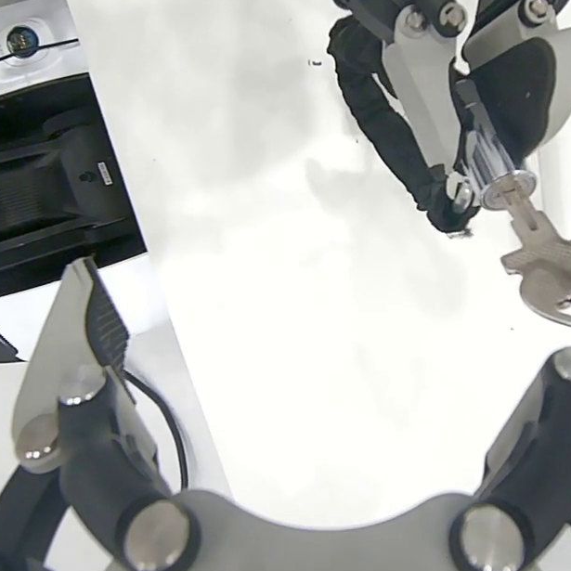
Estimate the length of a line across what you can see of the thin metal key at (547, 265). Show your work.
True size ≈ 2.0 cm
Endpoints: (522, 298), (569, 239)
Size in the image = √((569 - 522)² + (298 - 239)²) = 75 px
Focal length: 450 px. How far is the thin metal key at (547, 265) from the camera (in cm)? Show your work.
Depth = focal length · true size / size in the image = 450 · 2.0 / 75 = 12.0 cm
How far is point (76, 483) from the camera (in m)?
0.07
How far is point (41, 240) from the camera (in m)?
0.74
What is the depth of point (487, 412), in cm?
46.3
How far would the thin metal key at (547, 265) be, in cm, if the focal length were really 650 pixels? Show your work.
Depth = focal length · true size / size in the image = 650 · 2.0 / 75 = 17.3 cm
